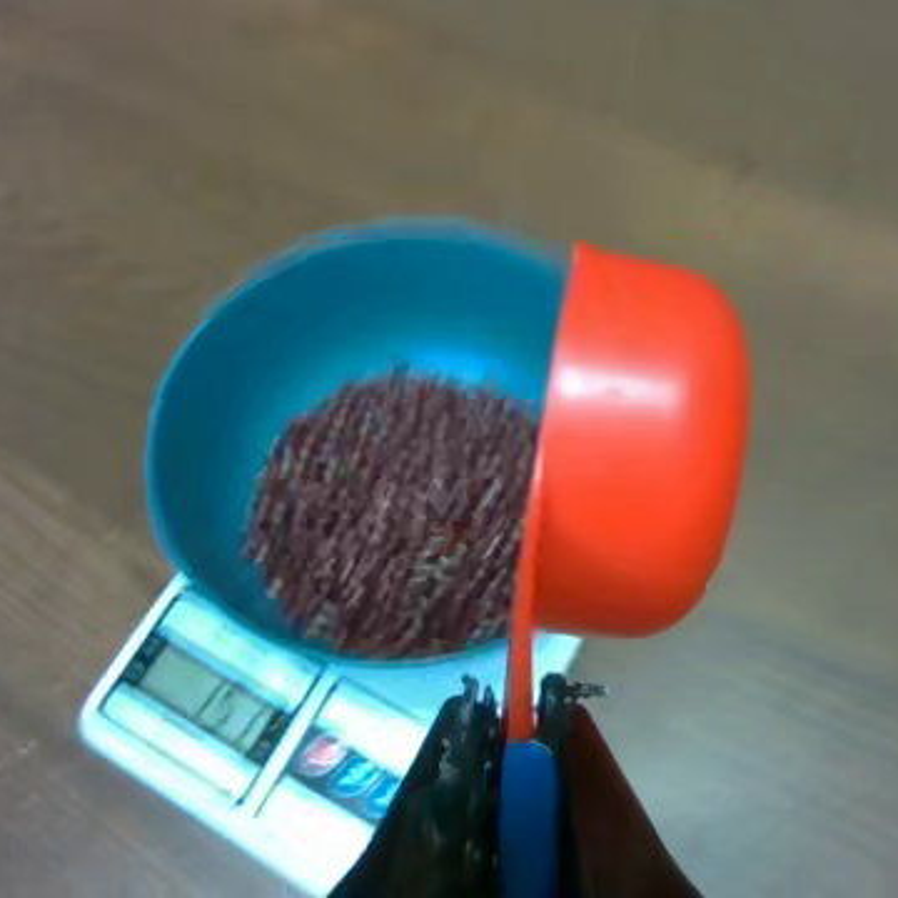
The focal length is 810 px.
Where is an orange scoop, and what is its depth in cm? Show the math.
Pixel: (649, 385)
Opposite edges: (532, 490), (729, 522)
Apparent size = √((729 - 532)² + (522 - 490)²) = 200 px
Physical size ≈ 2.8 cm
Distance from the camera = focal length · physical size / apparent size = 810 · 2.8 / 200 = 11.3 cm
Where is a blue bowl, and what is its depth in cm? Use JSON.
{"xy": [427, 295], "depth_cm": 32.6}
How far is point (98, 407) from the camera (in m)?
0.381
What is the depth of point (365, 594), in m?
0.283
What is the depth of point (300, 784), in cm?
28.8
